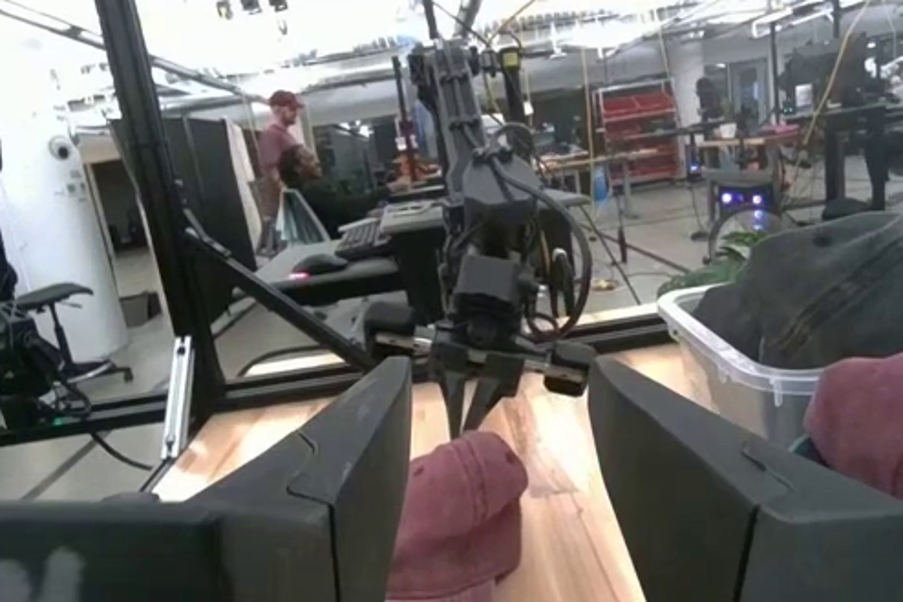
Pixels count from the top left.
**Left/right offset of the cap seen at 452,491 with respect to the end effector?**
left by 6 mm

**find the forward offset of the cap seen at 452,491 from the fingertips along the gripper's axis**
roughly 213 mm

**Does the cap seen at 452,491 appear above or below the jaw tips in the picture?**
below

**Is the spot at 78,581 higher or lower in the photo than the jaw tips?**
lower

